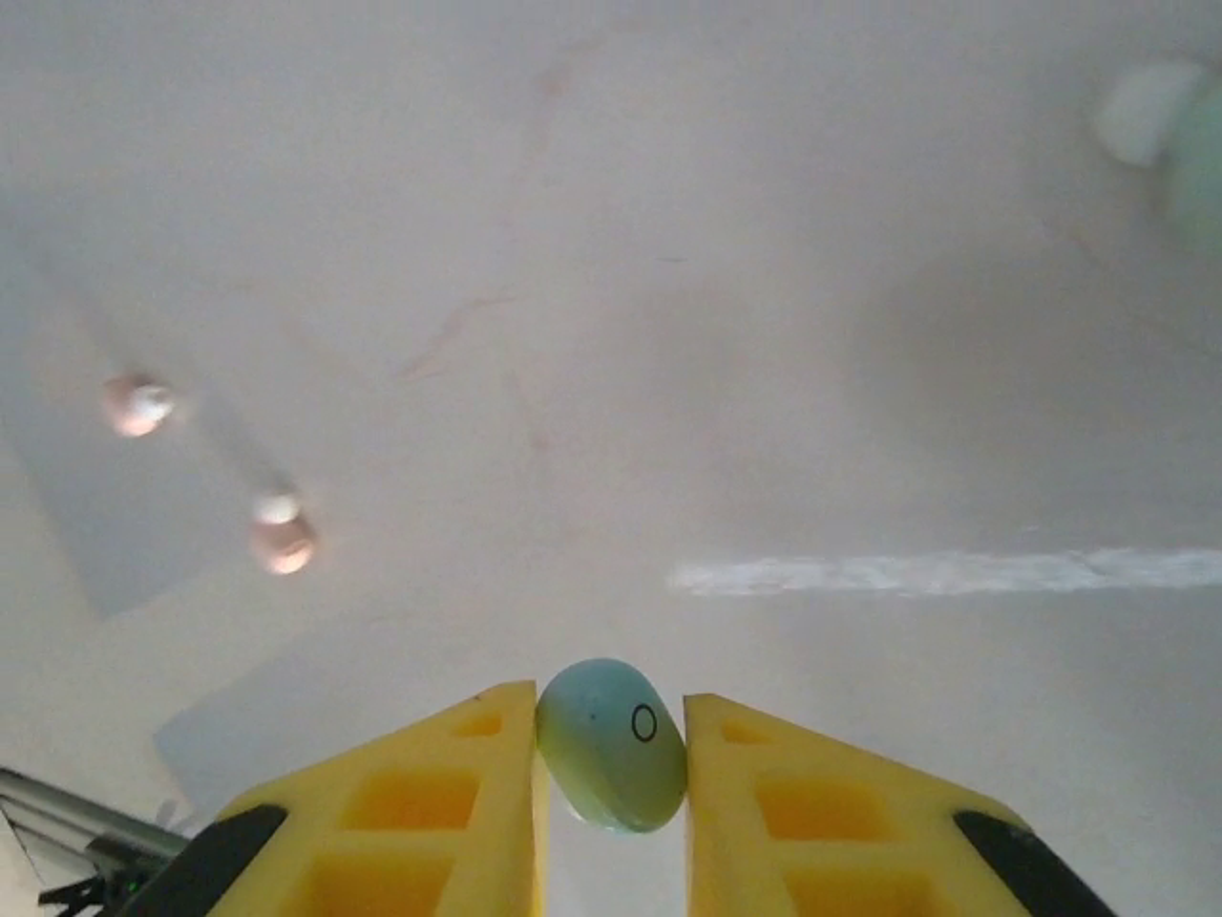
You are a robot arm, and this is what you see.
Suppose a depth sensor's output is colored so far things are bright and near things are dark. Which of the pink earbud at (138,404) or the teal earbud at (611,749) shows up darker?
a. the pink earbud
b. the teal earbud
Answer: b. the teal earbud
Treating the picture as a map oriented with south at the top, which is further south: the pink earbud at (138,404) or the teal earbud at (611,749)?
a. the pink earbud
b. the teal earbud
Answer: a. the pink earbud
Suppose a detector swapped the horizontal pixel positions of the teal earbud at (611,749) and the pink earbud at (138,404), with x growing rightward. Would the x-value it gives the pink earbud at (138,404) be too small or too large?
a. too large
b. too small
Answer: a. too large
Which side of the pink earbud at (138,404), left or right from the camera's view, can a gripper come in from sideways with no risk of bumping the teal earbud at (611,749)?
a. left
b. right
Answer: a. left
With depth measured from the camera, does `depth(the pink earbud at (138,404)) > depth(the teal earbud at (611,749))` hold?
a. no
b. yes
Answer: b. yes
